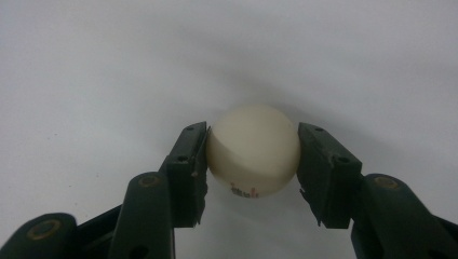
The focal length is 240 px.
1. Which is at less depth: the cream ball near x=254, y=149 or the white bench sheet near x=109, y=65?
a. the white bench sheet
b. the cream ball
b
